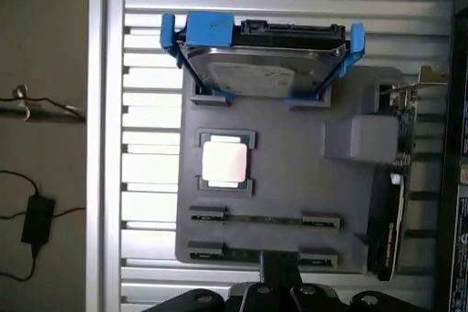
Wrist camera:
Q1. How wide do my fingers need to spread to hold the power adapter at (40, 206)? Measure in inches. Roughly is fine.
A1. 4

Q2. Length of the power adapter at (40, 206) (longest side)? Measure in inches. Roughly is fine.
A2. 8

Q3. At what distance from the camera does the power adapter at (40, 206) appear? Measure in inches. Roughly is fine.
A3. 47

